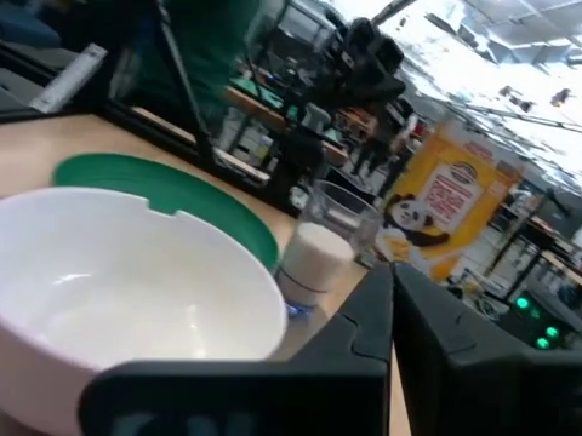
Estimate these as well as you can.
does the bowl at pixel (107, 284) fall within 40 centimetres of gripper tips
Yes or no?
Yes
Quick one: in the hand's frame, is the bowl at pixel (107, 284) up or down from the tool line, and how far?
Down 9.9 centimetres
